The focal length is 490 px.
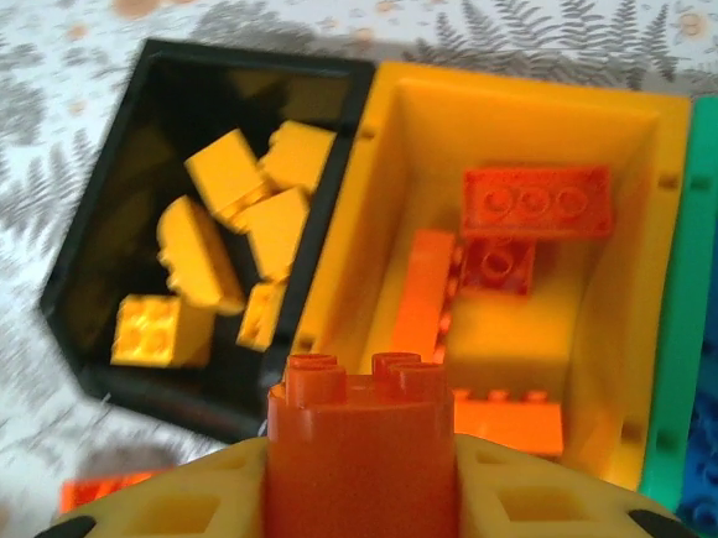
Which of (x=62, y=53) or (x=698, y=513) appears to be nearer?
(x=698, y=513)

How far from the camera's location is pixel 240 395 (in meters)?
0.256

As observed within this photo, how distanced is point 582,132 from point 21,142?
14.22 inches

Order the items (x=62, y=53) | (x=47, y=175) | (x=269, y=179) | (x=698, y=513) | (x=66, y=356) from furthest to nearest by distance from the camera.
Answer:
1. (x=62, y=53)
2. (x=47, y=175)
3. (x=269, y=179)
4. (x=66, y=356)
5. (x=698, y=513)

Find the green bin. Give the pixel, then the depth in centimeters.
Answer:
(706, 177), 16.8 centimeters

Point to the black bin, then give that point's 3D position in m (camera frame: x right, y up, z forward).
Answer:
(92, 194), at (-0.121, 0.034, 0.217)

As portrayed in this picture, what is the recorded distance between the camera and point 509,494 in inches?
2.76

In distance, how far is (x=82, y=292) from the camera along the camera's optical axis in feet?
0.722

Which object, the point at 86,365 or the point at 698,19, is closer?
the point at 86,365

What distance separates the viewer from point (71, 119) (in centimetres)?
33.4

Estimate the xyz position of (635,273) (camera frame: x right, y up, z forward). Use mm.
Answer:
(95, -2, 166)

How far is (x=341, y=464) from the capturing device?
6.8 cm

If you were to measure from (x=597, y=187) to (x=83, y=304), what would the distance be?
0.789ft

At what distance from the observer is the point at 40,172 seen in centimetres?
32.8

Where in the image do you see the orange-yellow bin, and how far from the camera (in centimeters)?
(510, 115), 19.9 centimeters

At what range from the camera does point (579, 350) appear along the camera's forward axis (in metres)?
0.215

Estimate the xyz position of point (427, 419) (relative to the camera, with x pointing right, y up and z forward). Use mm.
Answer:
(10, -22, 71)

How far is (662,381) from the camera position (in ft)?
0.505

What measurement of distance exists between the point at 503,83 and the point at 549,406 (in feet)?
0.433

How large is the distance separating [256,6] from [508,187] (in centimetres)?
22.4
